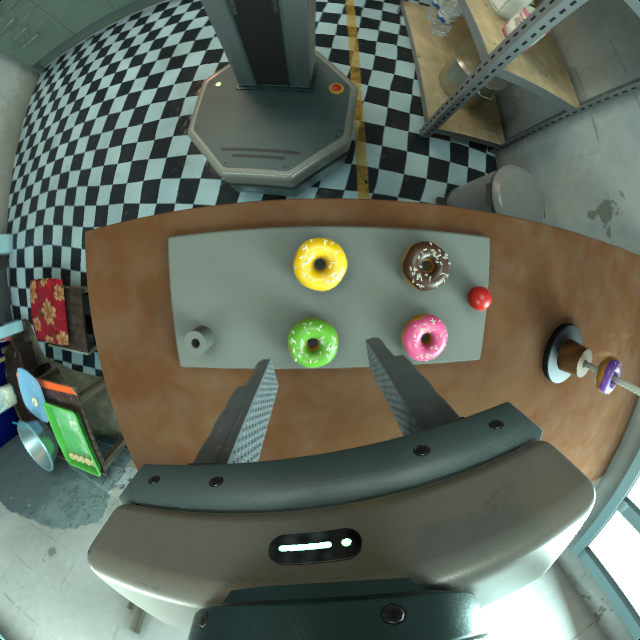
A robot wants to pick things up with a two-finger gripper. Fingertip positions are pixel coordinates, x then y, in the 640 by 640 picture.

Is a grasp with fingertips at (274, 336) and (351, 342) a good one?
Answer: Yes

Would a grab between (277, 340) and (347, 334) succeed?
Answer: Yes

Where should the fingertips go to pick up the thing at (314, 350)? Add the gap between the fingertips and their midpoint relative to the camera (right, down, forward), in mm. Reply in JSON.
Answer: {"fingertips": [[278, 339], [347, 339]], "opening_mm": 66, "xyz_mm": [-7, 19, 259]}

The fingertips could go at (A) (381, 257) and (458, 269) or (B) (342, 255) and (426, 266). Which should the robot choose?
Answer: A

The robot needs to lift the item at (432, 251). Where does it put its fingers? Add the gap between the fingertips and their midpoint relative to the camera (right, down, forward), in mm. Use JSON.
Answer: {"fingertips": [[419, 300], [423, 231]], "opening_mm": 68, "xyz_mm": [98, -52, 245]}

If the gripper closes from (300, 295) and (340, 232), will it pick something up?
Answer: Yes

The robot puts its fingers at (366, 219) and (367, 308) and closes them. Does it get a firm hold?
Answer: No

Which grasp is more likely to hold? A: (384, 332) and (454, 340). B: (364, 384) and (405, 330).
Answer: A

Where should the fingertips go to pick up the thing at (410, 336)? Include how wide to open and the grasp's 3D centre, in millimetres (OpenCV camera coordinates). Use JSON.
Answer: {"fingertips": [[401, 362], [440, 307]], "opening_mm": 69, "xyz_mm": [102, 15, 261]}

